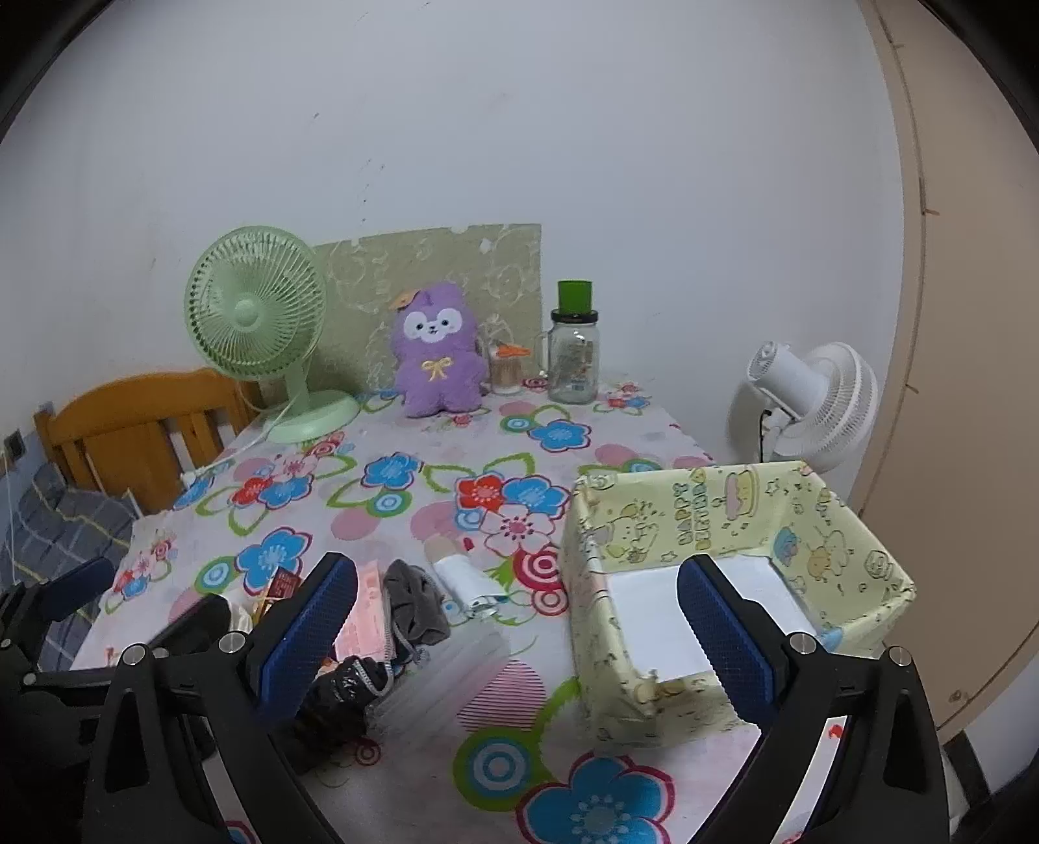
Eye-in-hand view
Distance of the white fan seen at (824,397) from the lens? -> I'd say 0.59 m.
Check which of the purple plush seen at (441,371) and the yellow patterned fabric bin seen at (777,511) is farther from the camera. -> The purple plush, it's more distant.
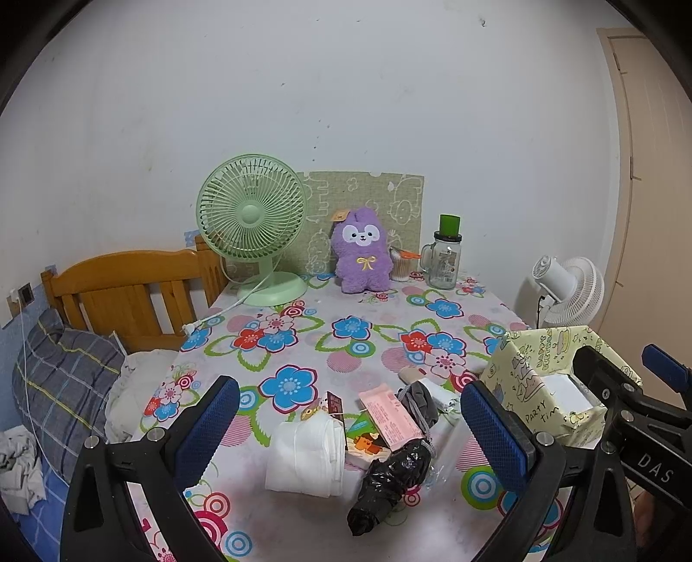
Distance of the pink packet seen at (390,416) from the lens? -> I'd say 0.27 m.
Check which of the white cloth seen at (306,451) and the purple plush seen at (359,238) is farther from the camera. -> The purple plush, it's more distant.
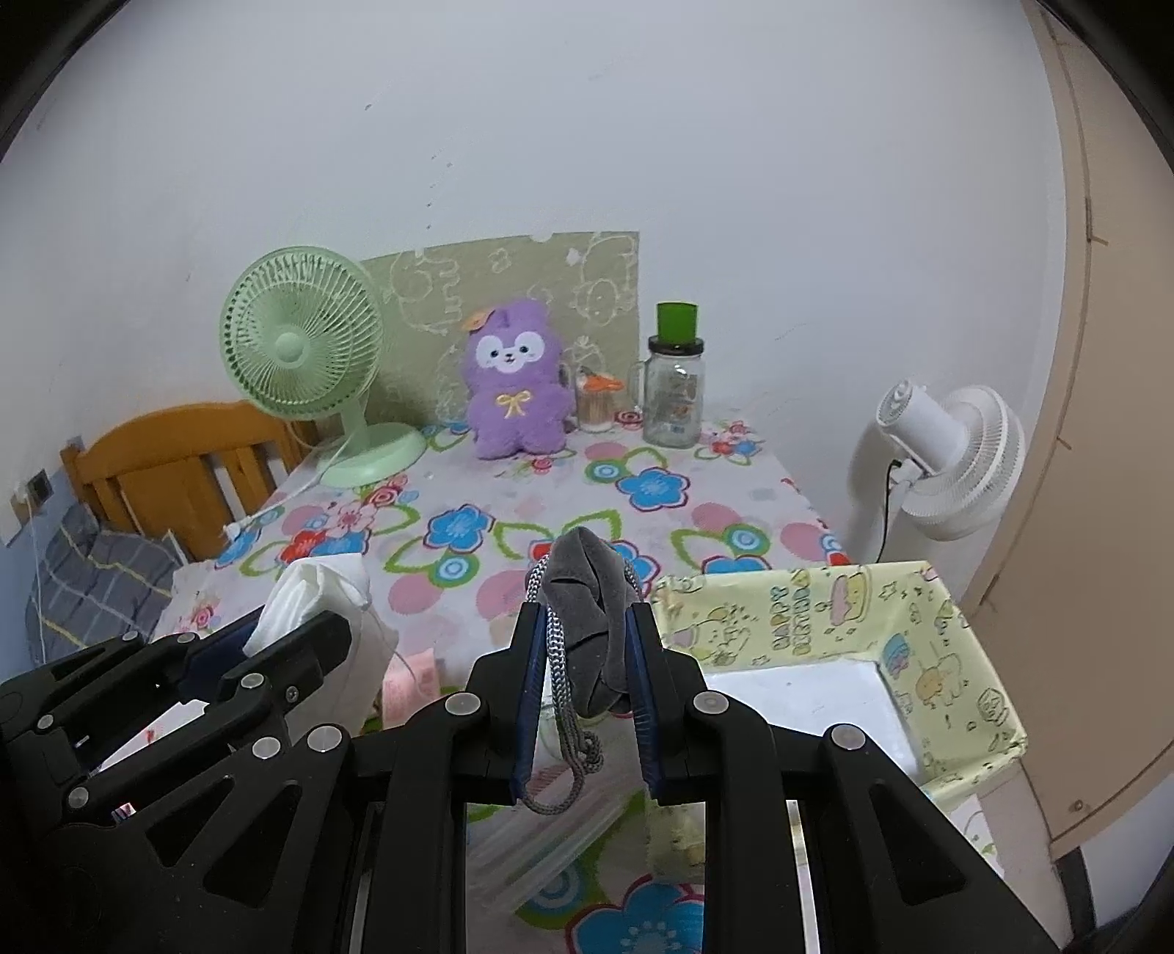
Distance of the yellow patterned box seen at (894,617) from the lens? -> I'd say 0.25 m.
